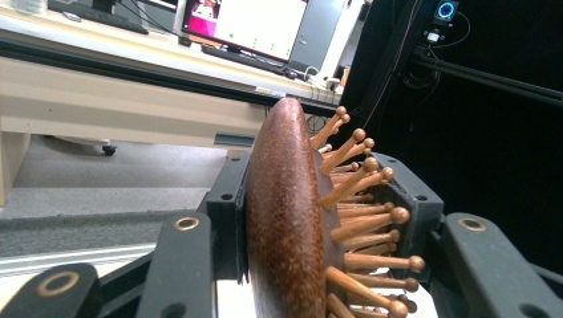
[INFO] true distance point (x=5, y=225) to the hairbrush located at (x=286, y=219): 142 centimetres
[INFO] point (x=105, y=210) → point (x=105, y=269) length: 109 centimetres
[INFO] depth to point (x=105, y=269): 34 centimetres
[INFO] range to point (x=335, y=245): 8 centimetres
[INFO] depth at the hairbrush located at (x=286, y=219): 7 centimetres
